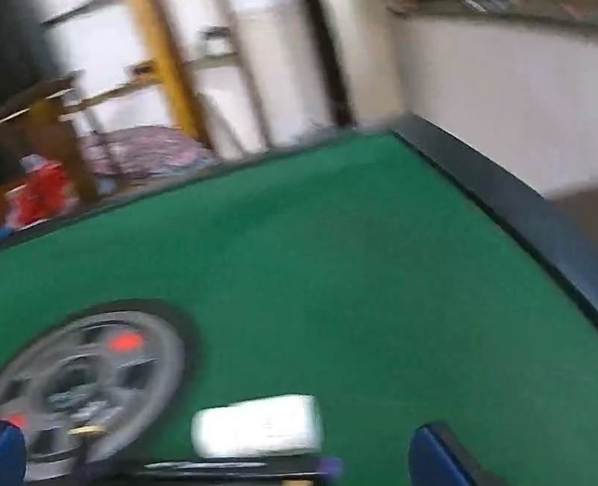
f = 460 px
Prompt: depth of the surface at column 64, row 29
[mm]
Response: I'd estimate 1886 mm.

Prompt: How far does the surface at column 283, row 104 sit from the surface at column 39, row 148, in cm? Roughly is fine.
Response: I get 129 cm.

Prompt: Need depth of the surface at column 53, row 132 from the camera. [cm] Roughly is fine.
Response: The surface at column 53, row 132 sits about 142 cm away.

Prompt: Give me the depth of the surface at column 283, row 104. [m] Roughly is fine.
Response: Its depth is about 2.27 m.

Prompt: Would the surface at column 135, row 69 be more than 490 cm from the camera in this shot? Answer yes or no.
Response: no

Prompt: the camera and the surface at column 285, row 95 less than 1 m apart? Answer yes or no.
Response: no

